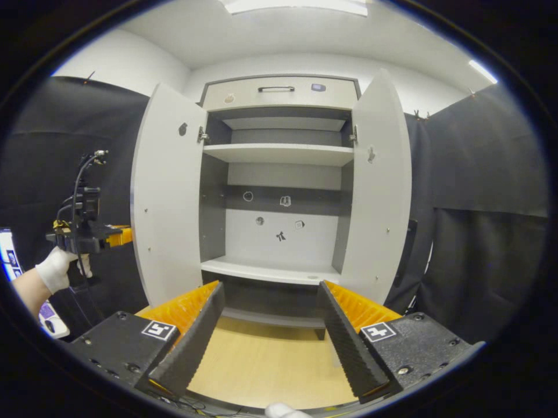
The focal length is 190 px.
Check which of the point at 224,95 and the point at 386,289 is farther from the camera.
The point at 224,95.
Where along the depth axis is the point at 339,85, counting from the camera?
462 millimetres.
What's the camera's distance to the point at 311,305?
683 millimetres.
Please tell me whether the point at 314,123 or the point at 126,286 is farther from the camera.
The point at 126,286.
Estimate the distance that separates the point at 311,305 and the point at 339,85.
951 millimetres.
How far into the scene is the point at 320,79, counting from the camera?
468 millimetres.
